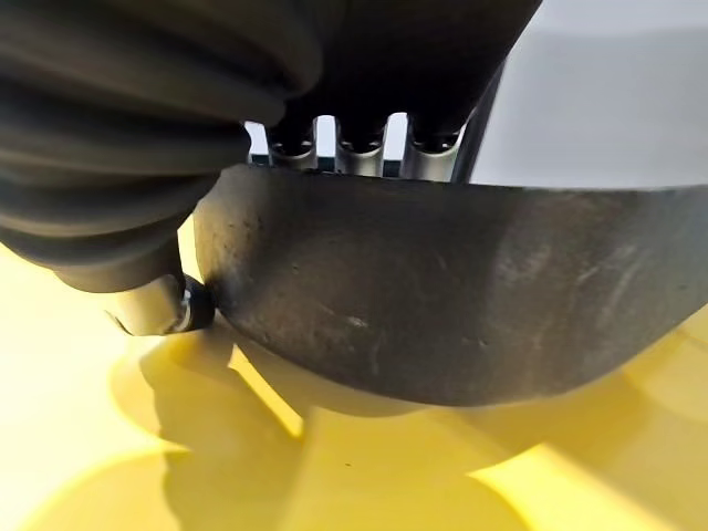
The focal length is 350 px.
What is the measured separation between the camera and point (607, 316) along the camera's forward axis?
0.291ft

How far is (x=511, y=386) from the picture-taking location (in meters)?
0.10

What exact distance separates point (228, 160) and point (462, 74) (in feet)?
0.18

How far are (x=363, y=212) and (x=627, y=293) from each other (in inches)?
2.70

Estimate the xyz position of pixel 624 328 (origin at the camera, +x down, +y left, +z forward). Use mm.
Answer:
(12, -77, 93)

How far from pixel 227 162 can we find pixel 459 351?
71 mm

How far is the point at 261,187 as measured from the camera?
3.51 inches

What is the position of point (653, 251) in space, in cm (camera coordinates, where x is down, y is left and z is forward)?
(-0.7, -7.3, 8.1)

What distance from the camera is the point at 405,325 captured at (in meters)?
0.09

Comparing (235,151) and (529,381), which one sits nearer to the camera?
(235,151)

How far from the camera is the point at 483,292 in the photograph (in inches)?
3.23

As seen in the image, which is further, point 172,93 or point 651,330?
point 651,330

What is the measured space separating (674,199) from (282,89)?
83 millimetres

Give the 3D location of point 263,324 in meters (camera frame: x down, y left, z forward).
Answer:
(0.014, 0.024, 0.112)

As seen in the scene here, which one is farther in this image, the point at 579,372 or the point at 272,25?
the point at 579,372

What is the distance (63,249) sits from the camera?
2.59 inches

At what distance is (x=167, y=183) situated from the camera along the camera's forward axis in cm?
6.3

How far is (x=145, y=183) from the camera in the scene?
60 mm

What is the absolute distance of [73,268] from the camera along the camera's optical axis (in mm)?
71
